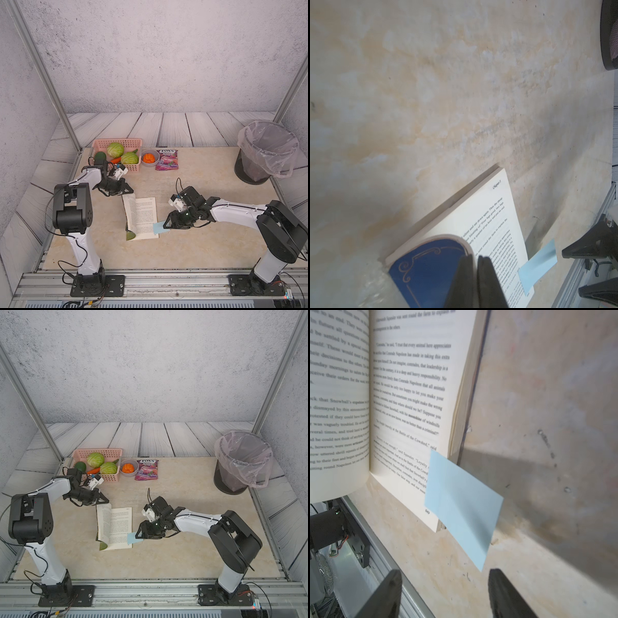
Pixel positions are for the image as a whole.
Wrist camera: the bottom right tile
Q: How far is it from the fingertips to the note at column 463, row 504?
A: 3.8 centimetres
